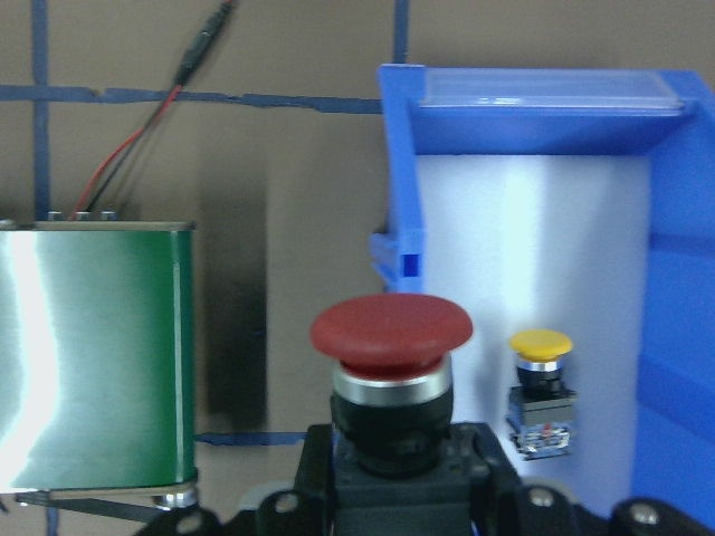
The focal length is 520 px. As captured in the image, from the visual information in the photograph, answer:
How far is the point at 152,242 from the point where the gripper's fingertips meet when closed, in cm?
19.5

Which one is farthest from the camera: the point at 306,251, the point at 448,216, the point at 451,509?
the point at 306,251

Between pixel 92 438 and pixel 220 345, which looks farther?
pixel 220 345

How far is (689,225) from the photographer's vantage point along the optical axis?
12.40 inches

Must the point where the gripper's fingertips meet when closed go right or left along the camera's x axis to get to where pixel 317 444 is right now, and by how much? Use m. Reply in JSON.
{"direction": "left", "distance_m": 0.023}

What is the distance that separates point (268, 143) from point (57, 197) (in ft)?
0.482

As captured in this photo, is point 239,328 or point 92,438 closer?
point 92,438

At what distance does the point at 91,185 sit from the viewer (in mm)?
352

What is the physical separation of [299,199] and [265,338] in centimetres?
10.3

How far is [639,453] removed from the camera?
1.197 ft

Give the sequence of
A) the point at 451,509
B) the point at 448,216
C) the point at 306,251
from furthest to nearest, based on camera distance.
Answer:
the point at 306,251 → the point at 448,216 → the point at 451,509

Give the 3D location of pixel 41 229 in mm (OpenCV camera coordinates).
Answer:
(-174, -21, 284)

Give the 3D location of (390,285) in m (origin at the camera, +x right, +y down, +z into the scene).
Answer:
(0.016, 0.009, 0.273)

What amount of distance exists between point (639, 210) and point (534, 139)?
9.3 cm

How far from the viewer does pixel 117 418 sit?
0.300m

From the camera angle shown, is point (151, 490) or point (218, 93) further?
point (218, 93)

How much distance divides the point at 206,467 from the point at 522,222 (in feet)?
0.935

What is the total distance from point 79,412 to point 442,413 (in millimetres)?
251

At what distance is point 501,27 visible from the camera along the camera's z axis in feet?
1.180

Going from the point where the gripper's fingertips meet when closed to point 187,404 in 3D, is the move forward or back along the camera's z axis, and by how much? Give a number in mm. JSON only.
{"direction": "forward", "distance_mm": 148}

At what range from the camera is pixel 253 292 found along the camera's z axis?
36.9 cm

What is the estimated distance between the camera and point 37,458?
298 mm

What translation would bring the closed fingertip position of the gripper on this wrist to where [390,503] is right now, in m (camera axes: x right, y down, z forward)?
(-0.004, -0.001, -0.035)

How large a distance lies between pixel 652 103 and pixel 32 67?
1.282 feet

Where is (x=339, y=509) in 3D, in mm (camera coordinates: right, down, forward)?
(-5, 58, 124)

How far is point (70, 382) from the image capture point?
29.6 cm

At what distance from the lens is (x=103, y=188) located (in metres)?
0.352
